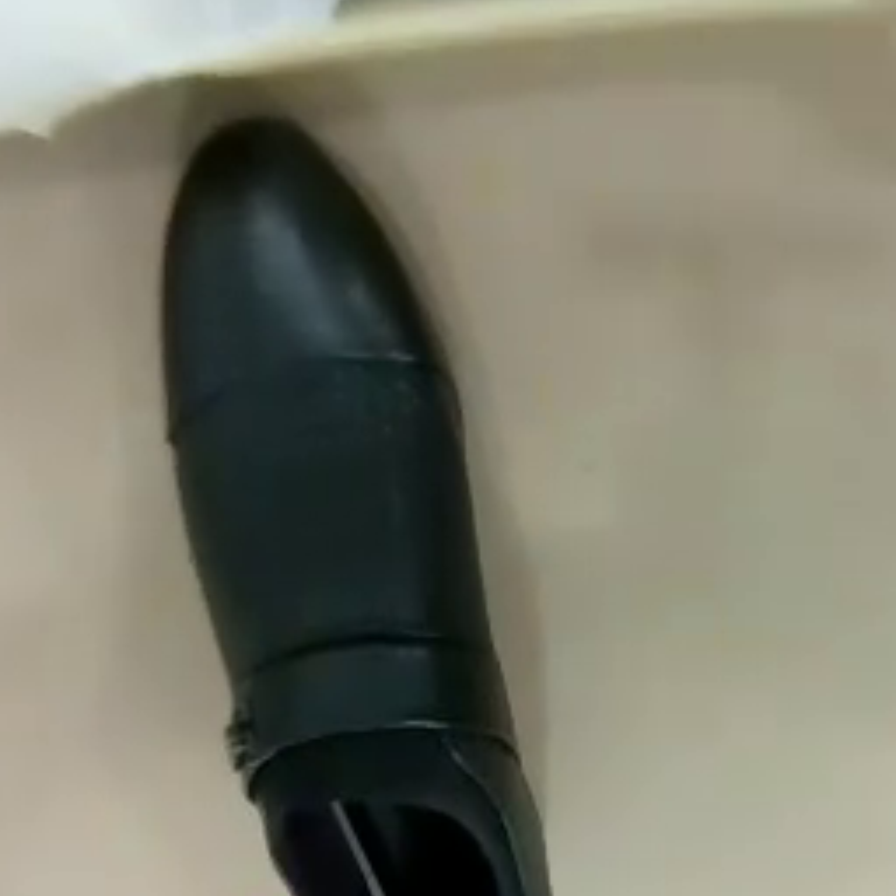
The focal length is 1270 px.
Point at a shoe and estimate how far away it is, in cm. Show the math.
Position in the image: (309, 383)
Edges: (215, 624), (477, 573)
Apparent size = sqrt((477 - 215)^2 + (624 - 573)^2) = 267 px
True size: about 7.3 cm
Distance from the camera = focal length * true size / apparent size = 1270 * 7.3 / 267 = 34.7 cm
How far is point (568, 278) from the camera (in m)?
0.360
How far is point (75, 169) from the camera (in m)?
0.347
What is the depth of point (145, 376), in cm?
37.2
